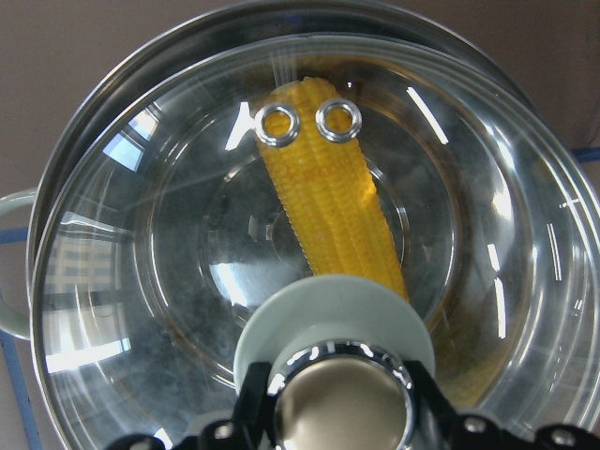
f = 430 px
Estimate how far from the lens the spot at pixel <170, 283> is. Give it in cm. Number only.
25.8
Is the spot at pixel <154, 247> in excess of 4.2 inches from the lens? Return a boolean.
true
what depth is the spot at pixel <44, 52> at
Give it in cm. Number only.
29.2
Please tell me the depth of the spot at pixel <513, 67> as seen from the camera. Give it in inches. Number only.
11.8
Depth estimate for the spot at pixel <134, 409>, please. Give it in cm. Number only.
20.9
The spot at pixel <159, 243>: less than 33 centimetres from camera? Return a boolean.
true
